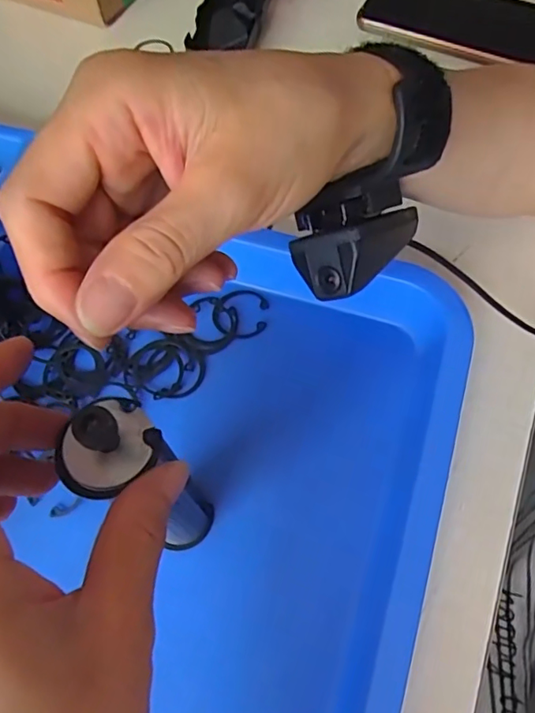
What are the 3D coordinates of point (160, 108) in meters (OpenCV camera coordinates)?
(-0.029, -0.068, 0.148)

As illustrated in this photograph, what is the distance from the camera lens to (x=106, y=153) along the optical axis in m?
0.149

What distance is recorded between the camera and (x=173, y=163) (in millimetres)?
158

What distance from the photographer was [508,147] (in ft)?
0.845

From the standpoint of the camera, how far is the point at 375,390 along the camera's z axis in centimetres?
32.2

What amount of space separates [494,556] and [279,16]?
482mm

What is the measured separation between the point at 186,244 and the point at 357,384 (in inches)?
7.73

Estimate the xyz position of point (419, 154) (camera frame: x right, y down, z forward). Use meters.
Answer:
(0.057, -0.076, 0.202)

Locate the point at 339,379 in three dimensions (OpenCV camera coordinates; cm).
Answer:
(4.4, 1.4, 32.6)

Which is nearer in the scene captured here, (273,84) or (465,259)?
(273,84)

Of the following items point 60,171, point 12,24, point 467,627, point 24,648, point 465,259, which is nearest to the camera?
point 24,648

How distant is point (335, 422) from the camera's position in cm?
32.2

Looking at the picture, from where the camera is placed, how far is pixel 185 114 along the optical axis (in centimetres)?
15.1

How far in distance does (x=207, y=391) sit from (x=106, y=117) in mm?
200

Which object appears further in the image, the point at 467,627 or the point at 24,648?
the point at 467,627

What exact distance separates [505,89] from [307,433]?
0.203m

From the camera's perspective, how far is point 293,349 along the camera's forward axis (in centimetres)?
33.3

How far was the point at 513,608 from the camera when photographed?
1.091ft

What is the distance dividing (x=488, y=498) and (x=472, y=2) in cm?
42.4

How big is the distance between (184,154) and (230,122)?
17 millimetres

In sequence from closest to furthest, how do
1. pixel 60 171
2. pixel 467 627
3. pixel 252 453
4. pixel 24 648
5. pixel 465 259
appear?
pixel 24 648 < pixel 60 171 < pixel 467 627 < pixel 252 453 < pixel 465 259

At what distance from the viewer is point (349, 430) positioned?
320 mm

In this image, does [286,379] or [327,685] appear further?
[286,379]
